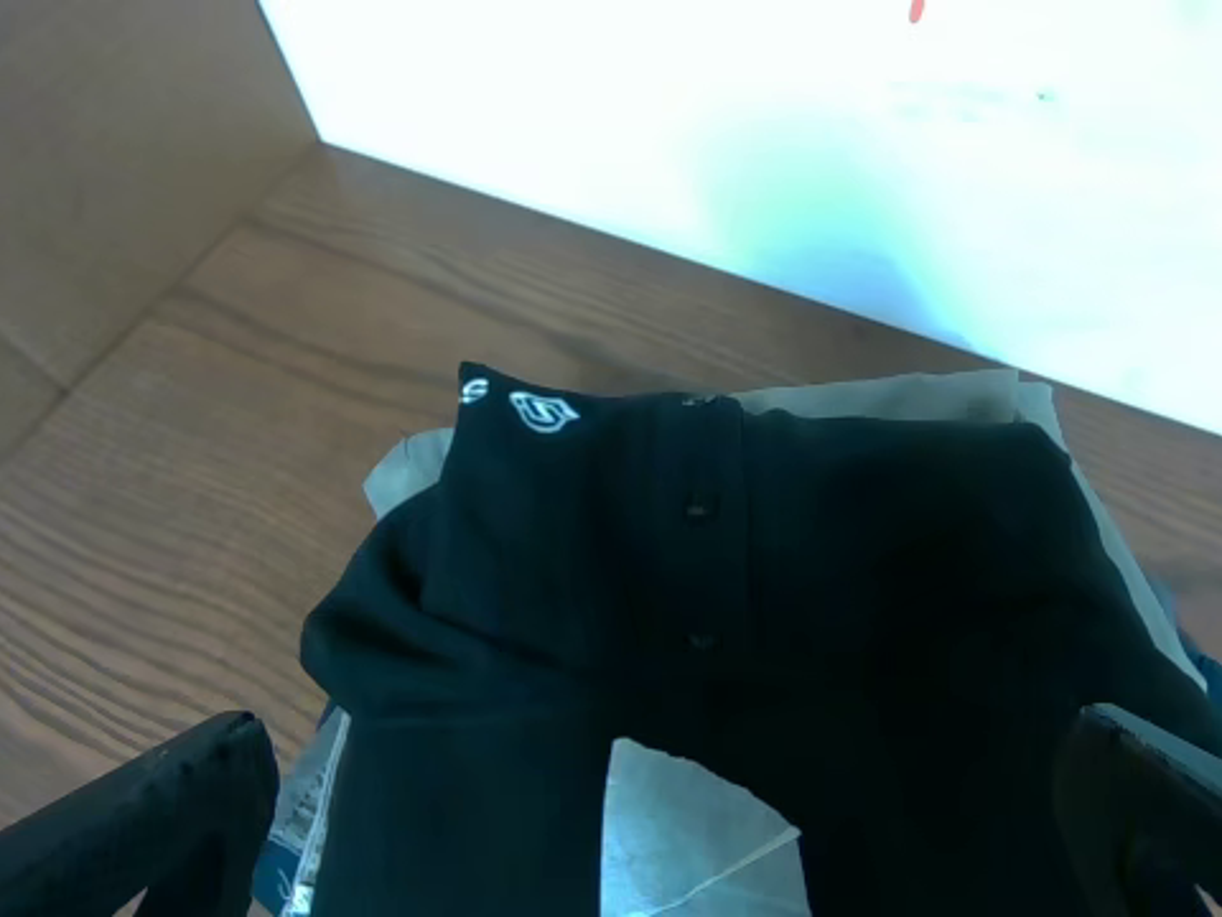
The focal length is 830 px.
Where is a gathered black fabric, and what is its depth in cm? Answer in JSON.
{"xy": [805, 599], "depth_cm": 22.9}
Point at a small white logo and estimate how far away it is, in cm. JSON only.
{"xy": [546, 411], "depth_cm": 26.6}
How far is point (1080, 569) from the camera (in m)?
0.226
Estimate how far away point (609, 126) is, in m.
0.414
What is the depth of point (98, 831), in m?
0.066
